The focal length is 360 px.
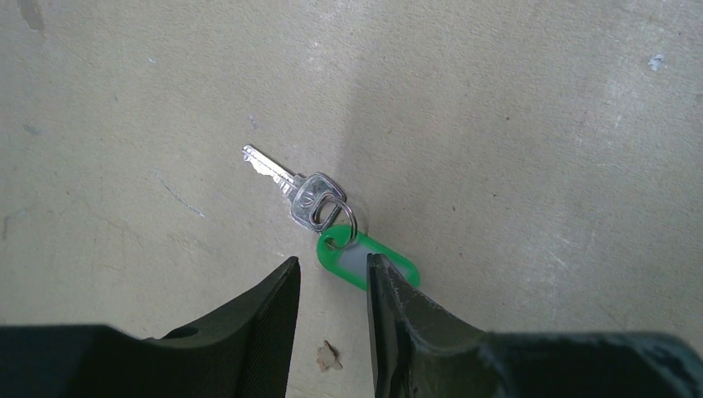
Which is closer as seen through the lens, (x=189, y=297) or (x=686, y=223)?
(x=686, y=223)

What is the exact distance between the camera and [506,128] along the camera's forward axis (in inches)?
5.30

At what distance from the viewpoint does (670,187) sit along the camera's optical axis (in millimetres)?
125

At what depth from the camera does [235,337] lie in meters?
0.07

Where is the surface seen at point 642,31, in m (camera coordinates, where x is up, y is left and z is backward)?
(0.057, -0.096, -0.118)

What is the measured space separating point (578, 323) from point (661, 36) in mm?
108

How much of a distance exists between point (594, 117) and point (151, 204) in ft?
0.67

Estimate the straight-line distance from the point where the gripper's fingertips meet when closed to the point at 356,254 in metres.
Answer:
0.01

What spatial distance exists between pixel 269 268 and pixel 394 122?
3.63 inches

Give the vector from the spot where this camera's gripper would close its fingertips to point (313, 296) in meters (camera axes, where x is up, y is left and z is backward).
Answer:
(-0.021, 0.013, -0.024)

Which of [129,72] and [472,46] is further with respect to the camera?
[129,72]

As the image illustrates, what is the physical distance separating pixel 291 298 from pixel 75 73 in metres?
0.17

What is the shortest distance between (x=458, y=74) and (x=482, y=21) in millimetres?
19

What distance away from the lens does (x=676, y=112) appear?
0.394ft

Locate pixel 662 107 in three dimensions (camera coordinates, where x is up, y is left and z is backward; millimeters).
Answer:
(33, -105, -121)

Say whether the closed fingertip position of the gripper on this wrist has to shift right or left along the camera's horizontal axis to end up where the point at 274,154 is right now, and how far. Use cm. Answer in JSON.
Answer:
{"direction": "left", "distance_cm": 2.9}

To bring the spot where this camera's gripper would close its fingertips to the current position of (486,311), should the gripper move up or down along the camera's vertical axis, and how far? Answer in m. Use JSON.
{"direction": "down", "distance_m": 0.023}

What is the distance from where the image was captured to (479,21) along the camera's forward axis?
0.13 metres

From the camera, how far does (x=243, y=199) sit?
0.560ft

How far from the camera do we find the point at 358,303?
0.548ft

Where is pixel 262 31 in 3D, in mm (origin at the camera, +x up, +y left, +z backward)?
(72, 40, -151)

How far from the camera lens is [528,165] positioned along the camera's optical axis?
136 mm

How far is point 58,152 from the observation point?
0.19 meters

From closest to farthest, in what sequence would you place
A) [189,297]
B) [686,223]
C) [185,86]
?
[686,223], [185,86], [189,297]

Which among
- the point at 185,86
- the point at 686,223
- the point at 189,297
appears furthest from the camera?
the point at 189,297

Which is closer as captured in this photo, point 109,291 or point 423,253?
point 423,253

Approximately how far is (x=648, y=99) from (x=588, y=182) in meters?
0.03
